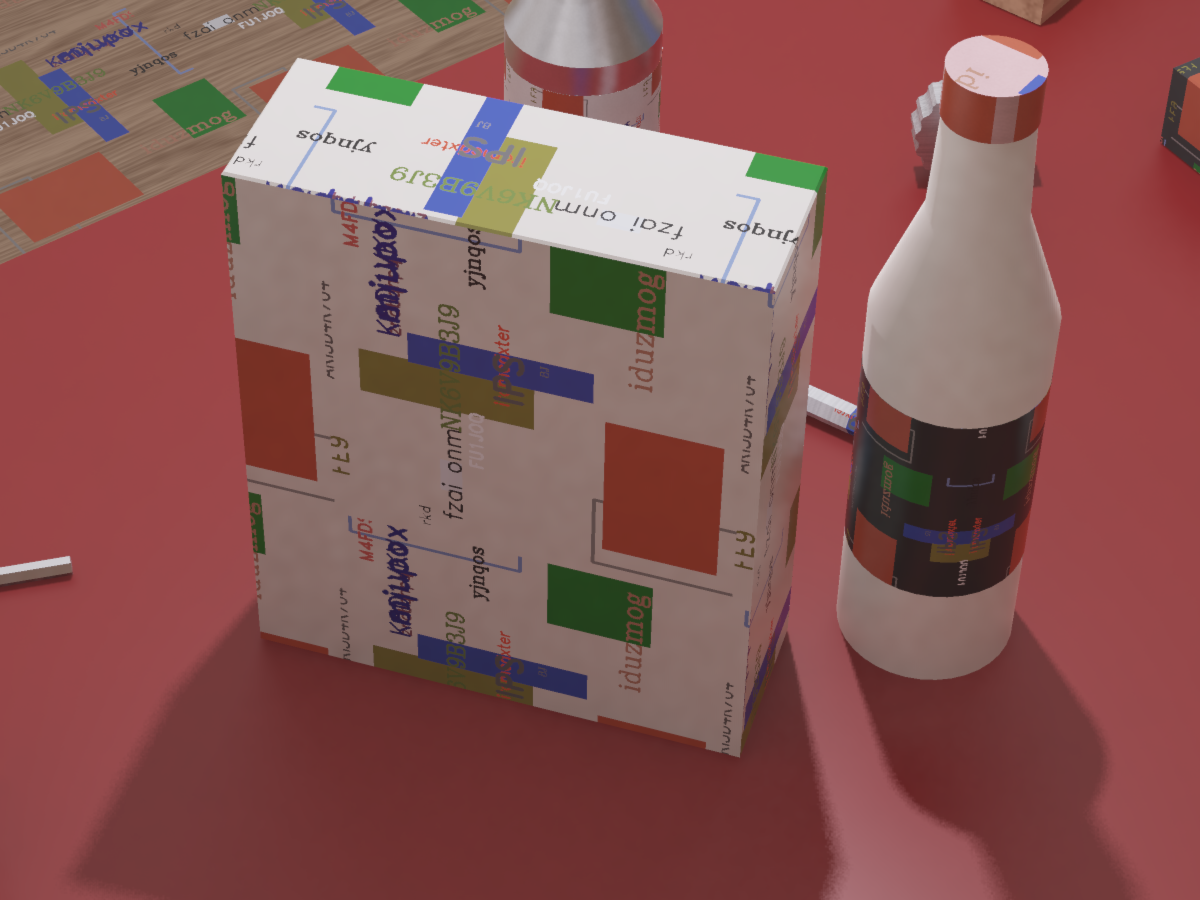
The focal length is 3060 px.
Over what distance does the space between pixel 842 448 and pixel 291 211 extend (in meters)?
0.283

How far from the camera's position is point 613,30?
1.120 meters

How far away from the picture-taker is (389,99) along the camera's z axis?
0.920 m

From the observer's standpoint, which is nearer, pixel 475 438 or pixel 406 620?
pixel 475 438

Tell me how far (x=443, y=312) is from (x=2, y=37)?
161.2 cm

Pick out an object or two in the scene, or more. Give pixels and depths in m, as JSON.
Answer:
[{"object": "box", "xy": [523, 397], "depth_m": 0.917}]

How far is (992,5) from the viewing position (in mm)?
1306

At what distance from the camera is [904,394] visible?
94.3cm

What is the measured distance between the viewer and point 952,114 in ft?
2.912

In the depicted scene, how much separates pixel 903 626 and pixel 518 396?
17.1 cm

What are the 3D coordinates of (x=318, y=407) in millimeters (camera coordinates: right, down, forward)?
(-87, -13, 947)

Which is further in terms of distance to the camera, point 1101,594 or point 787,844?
point 1101,594

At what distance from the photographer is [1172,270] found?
118.0cm

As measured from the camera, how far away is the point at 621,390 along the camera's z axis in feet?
2.960

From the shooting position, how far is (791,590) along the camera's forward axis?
3.452 ft

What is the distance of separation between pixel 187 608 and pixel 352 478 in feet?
0.358

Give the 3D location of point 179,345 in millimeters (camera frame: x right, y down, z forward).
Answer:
(-156, -39, 1138)
